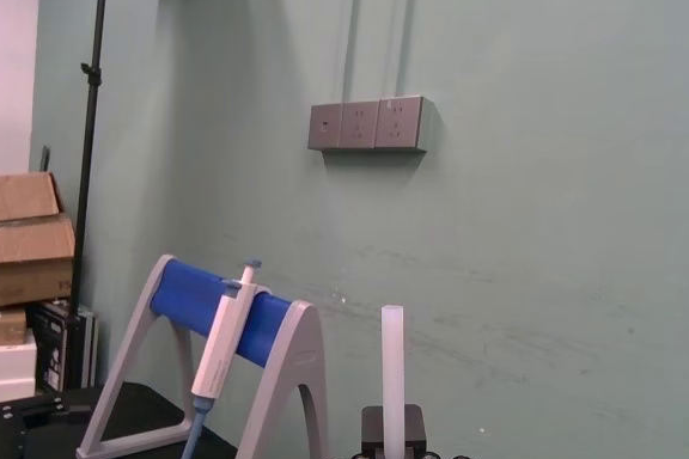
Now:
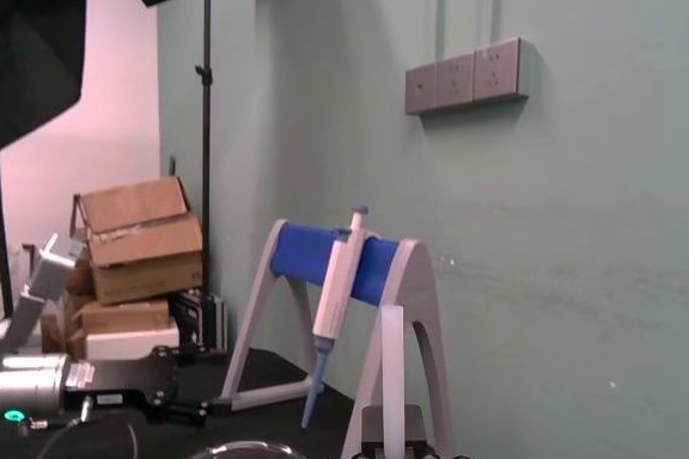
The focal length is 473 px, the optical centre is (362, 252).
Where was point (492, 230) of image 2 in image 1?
[383, 274]
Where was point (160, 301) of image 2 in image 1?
[16, 312]
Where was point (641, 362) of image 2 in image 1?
[508, 412]
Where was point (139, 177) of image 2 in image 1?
[1, 169]
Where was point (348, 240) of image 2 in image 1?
[237, 296]
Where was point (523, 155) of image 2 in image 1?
[417, 207]
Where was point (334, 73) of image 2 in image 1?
[238, 92]
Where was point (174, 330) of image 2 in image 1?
[30, 346]
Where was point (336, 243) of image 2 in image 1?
[224, 298]
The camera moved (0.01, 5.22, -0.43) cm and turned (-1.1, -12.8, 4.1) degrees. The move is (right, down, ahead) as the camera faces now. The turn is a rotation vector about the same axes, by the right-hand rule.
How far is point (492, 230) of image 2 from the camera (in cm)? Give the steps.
In image 1: (383, 274)
Lens distortion: small
With the camera's turn undone = (383, 274) rotated by (1.1, 12.8, -4.1) degrees = (493, 260)
Disparity in y = 260 − 230 = 30 px
Pixels from centre = 260 − 252 = 8 px
Depth = (focal length × move down − pixels from centre × move ahead) / disparity = (473 × 5.22 − 8 × (-0.43)) / 30 = (2469.06 − (-3.44)) / 30 = 2472.5 / 30 = 82.4 cm
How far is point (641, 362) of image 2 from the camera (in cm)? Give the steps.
In image 1: (508, 412)
Lens distortion: small
With the camera's turn undone = (508, 412) rotated by (1.1, 12.8, -4.1) degrees = (646, 402)
Disparity in y = 402 − 362 = 40 px
Pixels from centre = 402 − 252 = 150 px
Depth = (focal length × move down − pixels from centre × move ahead) / disparity = (473 × 5.22 − 150 × (-0.43)) / 40 = (2469.06 − (-64.5)) / 40 = 2533.56 / 40 = 63.3 cm
